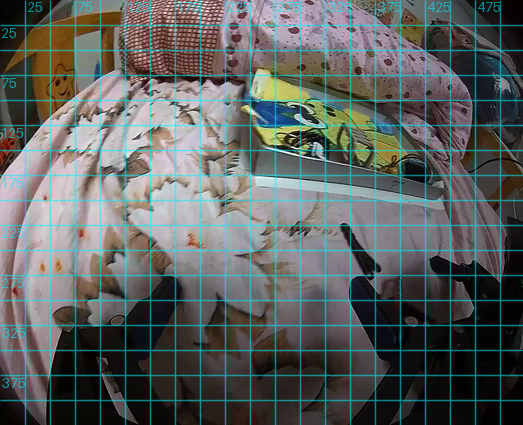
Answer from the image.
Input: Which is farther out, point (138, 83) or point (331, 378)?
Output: Point (138, 83)
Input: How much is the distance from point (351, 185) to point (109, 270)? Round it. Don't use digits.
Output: Twenty-five centimetres
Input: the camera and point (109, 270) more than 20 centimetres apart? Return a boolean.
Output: False
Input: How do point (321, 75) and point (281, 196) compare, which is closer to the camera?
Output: Point (281, 196)
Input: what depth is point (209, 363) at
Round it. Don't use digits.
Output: Nine centimetres
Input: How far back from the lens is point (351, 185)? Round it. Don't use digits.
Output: Twenty-one centimetres
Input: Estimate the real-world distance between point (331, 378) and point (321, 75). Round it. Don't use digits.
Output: Forty-three centimetres
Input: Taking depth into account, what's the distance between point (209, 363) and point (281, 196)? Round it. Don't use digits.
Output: Fifteen centimetres
